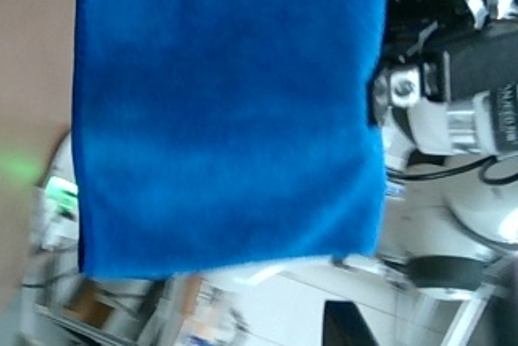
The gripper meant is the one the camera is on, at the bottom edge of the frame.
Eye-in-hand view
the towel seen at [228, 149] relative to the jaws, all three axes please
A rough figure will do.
Right by 32 mm, then up by 31 mm, then forward by 113 mm
